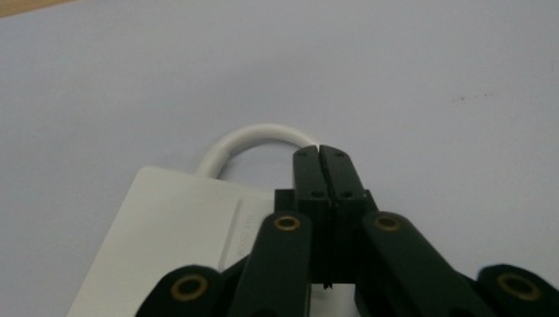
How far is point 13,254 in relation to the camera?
133 mm

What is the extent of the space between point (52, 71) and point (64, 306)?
129mm

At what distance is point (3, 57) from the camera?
0.185 meters

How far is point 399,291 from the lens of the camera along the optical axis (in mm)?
55

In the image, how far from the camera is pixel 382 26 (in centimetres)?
19.7

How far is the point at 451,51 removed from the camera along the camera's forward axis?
18.7cm

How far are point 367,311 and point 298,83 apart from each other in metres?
0.130

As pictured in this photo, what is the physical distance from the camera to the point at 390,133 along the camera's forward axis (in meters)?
0.160

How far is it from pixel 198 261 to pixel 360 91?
121mm

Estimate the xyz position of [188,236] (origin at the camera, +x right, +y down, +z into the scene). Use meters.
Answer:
(-0.032, 0.027, 0.111)

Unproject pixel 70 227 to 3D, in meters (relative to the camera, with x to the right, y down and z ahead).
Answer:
(-0.091, 0.030, 0.138)

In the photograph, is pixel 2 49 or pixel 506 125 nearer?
pixel 506 125

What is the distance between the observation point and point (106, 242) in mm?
111

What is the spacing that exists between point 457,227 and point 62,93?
0.211 m

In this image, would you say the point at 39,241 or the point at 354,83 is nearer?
the point at 39,241

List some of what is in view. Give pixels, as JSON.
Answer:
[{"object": "cord", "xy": [262, 138]}]

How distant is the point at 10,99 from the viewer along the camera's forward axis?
0.170 metres
